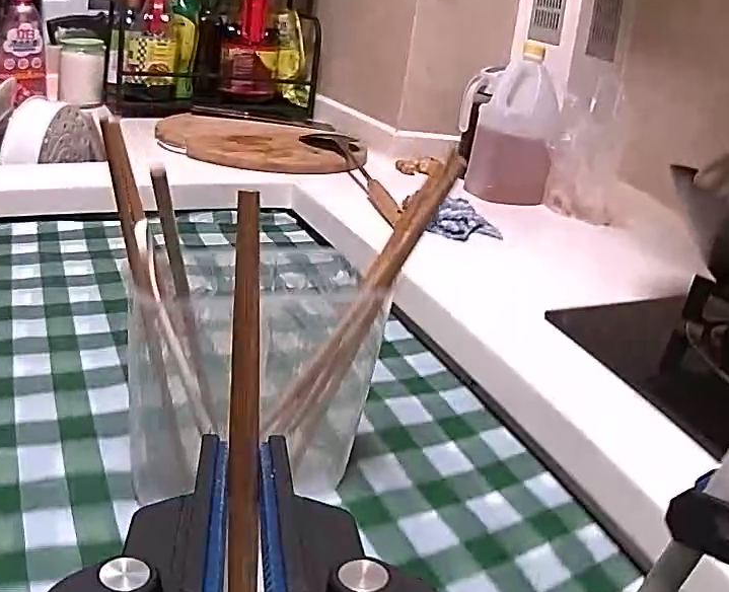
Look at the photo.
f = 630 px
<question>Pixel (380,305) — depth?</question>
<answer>Approximately 13.8 inches.</answer>
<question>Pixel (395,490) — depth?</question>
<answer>Approximately 16.4 inches.</answer>
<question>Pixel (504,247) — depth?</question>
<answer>Approximately 29.7 inches.</answer>
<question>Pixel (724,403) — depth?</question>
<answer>Approximately 19.4 inches.</answer>
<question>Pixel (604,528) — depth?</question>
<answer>Approximately 16.3 inches.</answer>
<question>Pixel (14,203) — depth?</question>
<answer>Approximately 25.9 inches.</answer>
